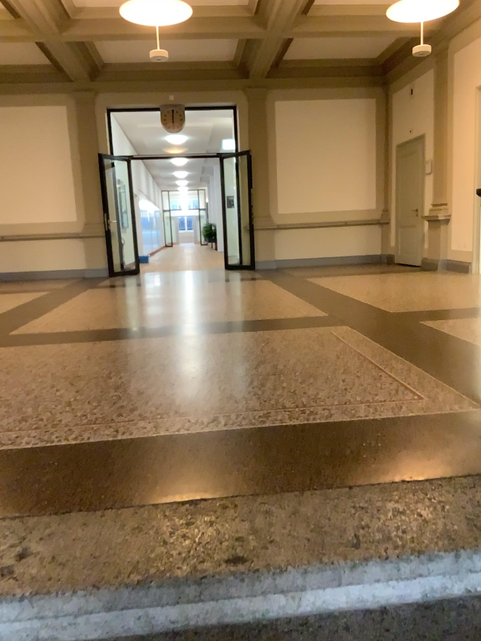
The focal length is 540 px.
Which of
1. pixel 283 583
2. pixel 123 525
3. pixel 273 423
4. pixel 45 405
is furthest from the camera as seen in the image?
pixel 45 405

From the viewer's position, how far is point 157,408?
2398mm

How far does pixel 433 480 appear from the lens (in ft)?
5.42

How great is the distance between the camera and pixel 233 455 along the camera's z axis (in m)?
1.88

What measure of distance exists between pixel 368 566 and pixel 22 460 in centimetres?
125

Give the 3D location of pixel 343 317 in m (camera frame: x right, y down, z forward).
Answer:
(0.84, 0.04, 4.33)

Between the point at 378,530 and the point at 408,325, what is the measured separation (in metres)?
2.72

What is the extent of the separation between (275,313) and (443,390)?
2.28 m

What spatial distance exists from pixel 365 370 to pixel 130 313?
260cm

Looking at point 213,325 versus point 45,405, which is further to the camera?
point 213,325

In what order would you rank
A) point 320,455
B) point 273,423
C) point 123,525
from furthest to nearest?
point 273,423
point 320,455
point 123,525

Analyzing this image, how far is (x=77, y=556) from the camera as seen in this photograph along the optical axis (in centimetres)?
134

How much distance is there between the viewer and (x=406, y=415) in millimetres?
2203

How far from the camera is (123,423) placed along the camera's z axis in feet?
7.32

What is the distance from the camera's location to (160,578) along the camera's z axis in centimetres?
125

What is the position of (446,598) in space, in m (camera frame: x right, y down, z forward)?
(0.51, 0.70, 1.32)

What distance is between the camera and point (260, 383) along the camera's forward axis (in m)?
2.74

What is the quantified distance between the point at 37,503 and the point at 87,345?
7.29ft

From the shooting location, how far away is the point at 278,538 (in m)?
1.38

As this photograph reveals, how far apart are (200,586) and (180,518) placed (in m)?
0.26

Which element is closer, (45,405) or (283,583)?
(283,583)

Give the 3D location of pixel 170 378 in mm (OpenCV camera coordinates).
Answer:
(-371, 348, 2879)

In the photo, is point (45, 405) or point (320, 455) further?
point (45, 405)
